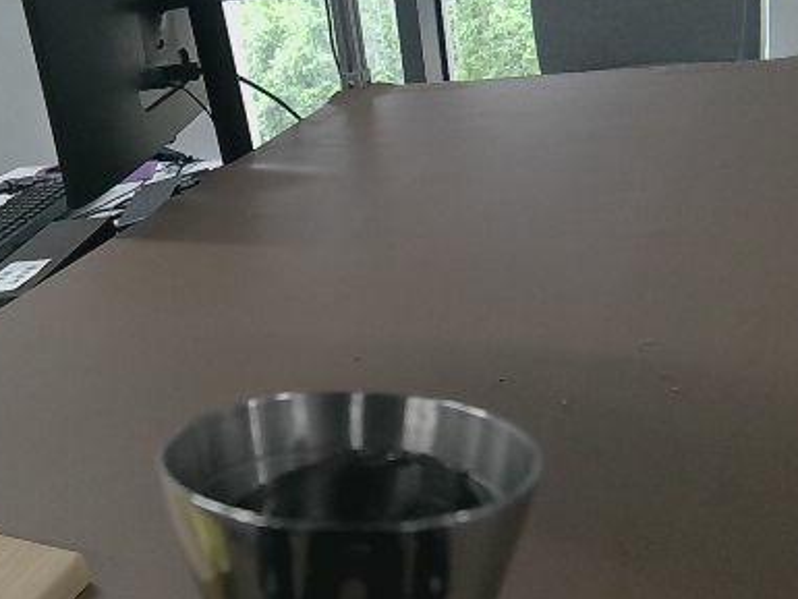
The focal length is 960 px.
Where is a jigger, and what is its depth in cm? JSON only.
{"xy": [351, 550], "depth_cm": 10.0}
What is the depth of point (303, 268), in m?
0.768
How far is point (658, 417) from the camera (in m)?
0.488
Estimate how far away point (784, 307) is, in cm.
57.1
